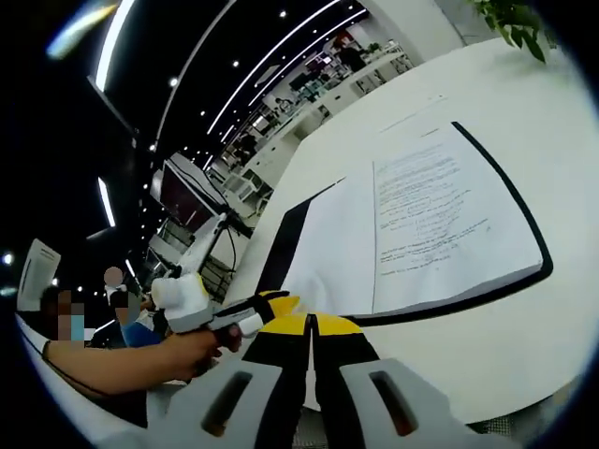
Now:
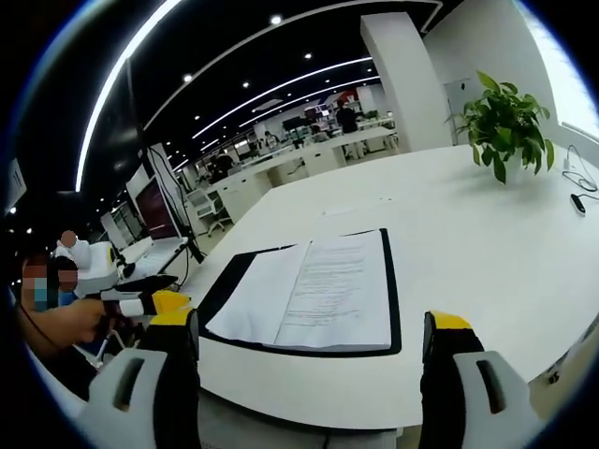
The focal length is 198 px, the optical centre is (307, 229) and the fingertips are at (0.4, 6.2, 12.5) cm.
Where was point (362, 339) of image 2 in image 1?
[508, 263]
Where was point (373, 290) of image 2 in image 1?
[488, 186]
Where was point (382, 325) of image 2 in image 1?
[524, 232]
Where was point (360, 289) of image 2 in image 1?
[471, 191]
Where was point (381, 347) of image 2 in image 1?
[534, 268]
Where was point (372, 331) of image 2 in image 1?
[517, 245]
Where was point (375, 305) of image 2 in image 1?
[502, 206]
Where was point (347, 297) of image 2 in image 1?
[459, 208]
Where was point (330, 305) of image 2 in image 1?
[439, 226]
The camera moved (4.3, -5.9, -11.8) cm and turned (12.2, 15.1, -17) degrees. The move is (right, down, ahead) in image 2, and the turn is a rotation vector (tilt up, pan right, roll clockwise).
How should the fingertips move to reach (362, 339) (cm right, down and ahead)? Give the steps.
In image 1: (508, 263)
Lens distortion: too large to triangulate
Depth: about 24.1 cm
Right of the camera: about 7.8 cm
Down from the camera: about 15.6 cm
Offset = (right, down, depth) - fingertips = (7.8, 15.6, 24.1) - (0.4, 6.2, 12.5) = (7.4, 9.4, 11.6) cm
Between the fingers? no
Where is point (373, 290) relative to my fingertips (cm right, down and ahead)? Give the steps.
In image 1: (488, 186)
Lens distortion: too large to triangulate
Depth: about 31.5 cm
Right of the camera: about 11.5 cm
Down from the camera: about 10.5 cm
Offset = (right, down, depth) - fingertips = (11.5, 10.5, 31.5) - (0.4, 6.2, 12.5) = (11.1, 4.3, 19.0) cm
Between the fingers? no
